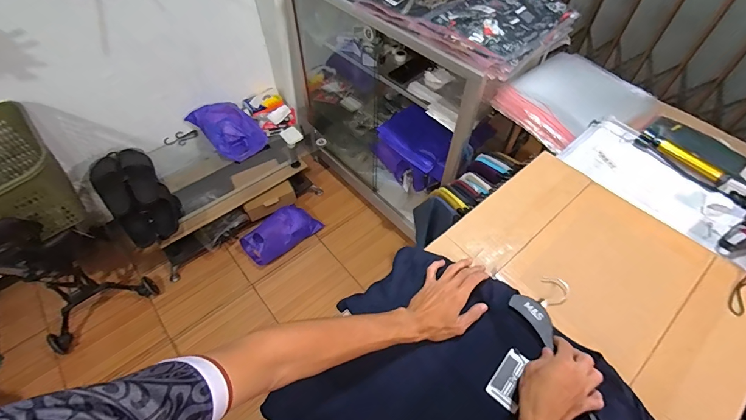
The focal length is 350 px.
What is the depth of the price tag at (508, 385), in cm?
55.0
